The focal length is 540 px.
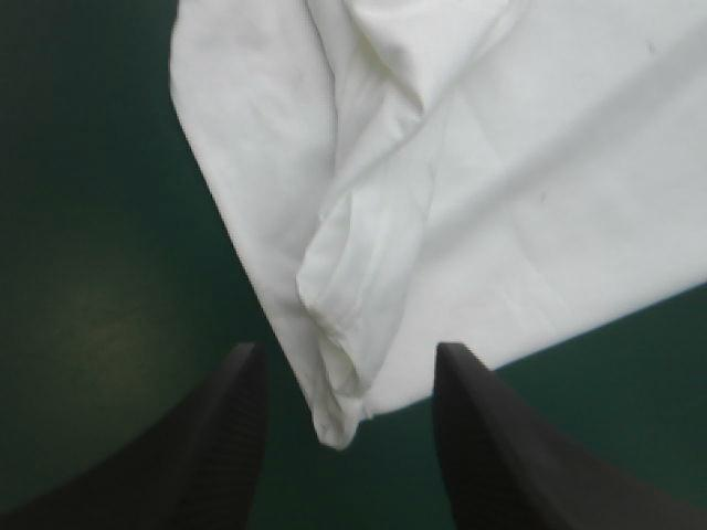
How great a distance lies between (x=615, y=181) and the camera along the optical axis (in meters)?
0.247

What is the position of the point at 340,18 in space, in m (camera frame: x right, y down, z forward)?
(-0.004, -0.093, 0.232)

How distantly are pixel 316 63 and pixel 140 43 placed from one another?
0.073 metres

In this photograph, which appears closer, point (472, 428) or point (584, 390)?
point (472, 428)

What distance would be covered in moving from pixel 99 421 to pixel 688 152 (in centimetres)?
28.9

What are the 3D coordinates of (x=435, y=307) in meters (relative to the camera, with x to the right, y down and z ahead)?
(0.039, 0.032, 0.246)

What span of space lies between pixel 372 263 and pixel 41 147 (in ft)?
0.484

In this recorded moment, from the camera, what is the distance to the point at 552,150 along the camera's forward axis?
24.4 cm

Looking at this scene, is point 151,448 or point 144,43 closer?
point 151,448

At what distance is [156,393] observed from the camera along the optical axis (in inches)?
9.59

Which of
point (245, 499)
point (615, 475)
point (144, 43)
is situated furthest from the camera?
point (144, 43)

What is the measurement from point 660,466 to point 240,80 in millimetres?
264

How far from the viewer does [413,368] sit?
24.8 centimetres

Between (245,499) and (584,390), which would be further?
(584,390)

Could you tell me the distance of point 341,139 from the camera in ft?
0.773

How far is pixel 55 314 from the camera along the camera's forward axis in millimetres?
237

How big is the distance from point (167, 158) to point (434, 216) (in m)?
0.119

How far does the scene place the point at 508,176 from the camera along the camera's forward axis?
0.244m

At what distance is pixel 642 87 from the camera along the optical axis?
24.4cm

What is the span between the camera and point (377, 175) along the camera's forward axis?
24.0 centimetres

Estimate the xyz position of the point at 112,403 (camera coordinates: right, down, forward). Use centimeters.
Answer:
(-10.4, 7.3, 24.3)

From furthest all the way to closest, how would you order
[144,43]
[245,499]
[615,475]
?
[144,43] → [245,499] → [615,475]

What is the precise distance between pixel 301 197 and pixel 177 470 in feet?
0.575
